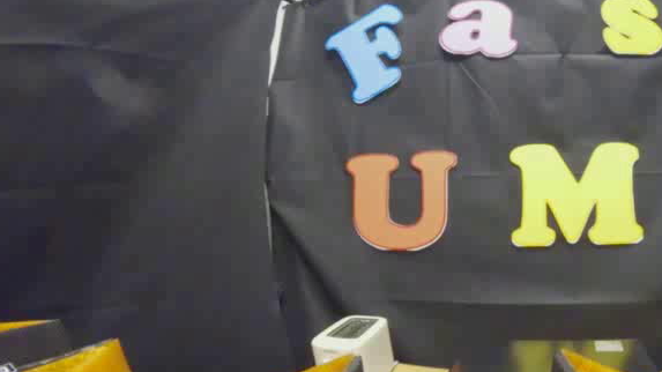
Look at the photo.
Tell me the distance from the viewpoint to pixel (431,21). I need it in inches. Roughly 42.3 in.
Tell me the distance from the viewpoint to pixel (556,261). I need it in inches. Roughly 31.8 in.
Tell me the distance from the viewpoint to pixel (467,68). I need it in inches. Roughly 39.4 in.
